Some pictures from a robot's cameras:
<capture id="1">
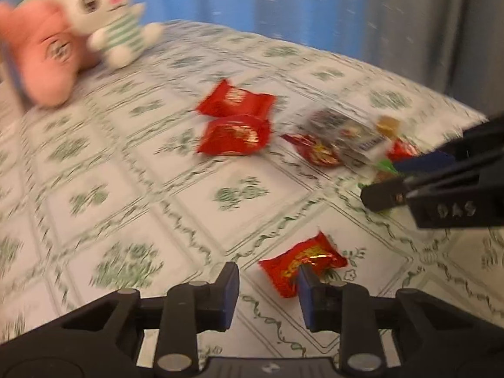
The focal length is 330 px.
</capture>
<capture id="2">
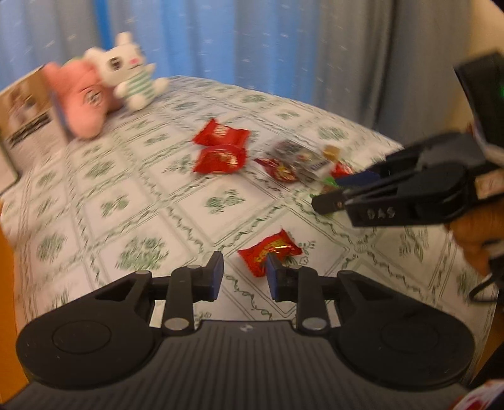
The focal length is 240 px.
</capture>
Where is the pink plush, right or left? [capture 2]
left

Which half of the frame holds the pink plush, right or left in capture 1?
left

